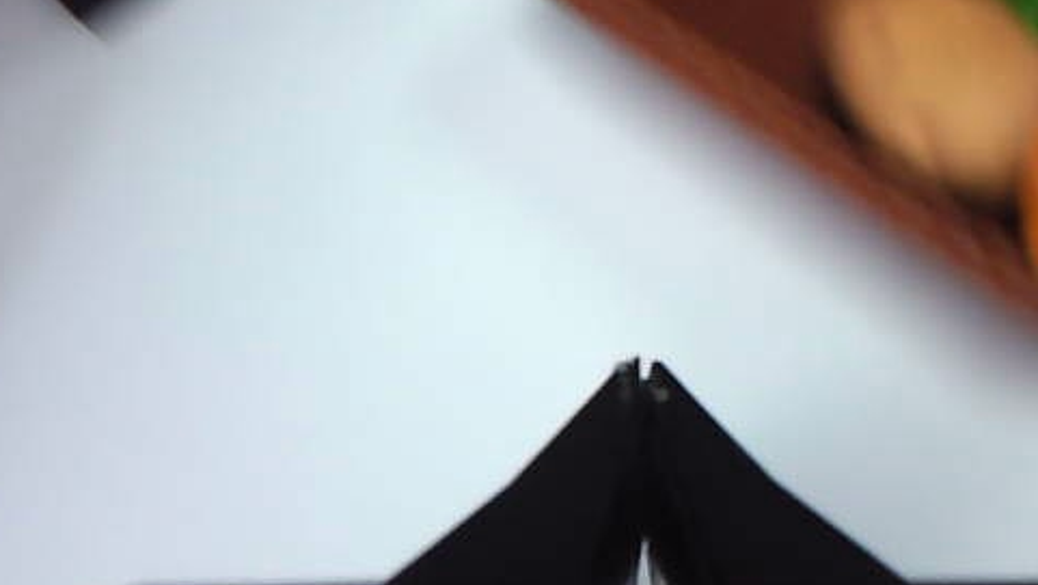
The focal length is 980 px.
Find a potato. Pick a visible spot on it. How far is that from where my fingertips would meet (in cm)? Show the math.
Where the fingertips would meet: at (641, 395), depth ~ 13.3 cm
Potato: at (935, 65), depth ~ 32.9 cm
Ahead = object depth - fingertip depth = 32.9 - 13.3 = 19.6 cm
Right of the fingertips ~ 9.8 cm
Down from the fingertips ~ -7.1 cm
Total distance = sqrt(ahead**2 + right**2 + down**2) = sqrt(19.6**2 + 9.8**2 + (-7.1)**2) = 23.0 cm
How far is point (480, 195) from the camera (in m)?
0.430
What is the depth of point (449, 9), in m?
0.497
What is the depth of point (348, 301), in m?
0.414
